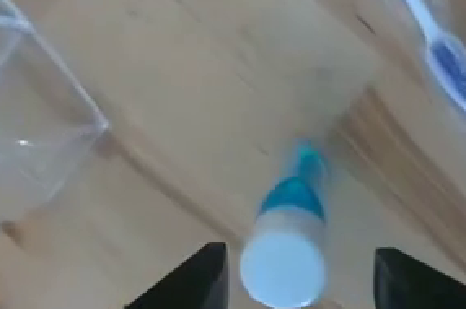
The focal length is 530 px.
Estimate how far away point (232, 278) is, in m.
0.234
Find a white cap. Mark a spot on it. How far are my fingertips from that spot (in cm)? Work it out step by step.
Where the fingertips would meet: at (302, 267), depth ≈ 11.0 cm
White cap: at (284, 259), depth ≈ 12.9 cm
Forward = object depth − fingertip depth = 12.9 − 11.0 = 1.9 cm
Right of the fingertips ≈ -0.3 cm
Down from the fingertips ≈ 0.1 cm
Total distance = √(forward² + right² + down²) = √(1.9² + (-0.3)² + 0.1²) = 1.9 cm
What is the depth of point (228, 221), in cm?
22.9
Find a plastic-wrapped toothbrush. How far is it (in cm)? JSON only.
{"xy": [447, 56], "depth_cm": 19.2}
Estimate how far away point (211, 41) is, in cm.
21.5
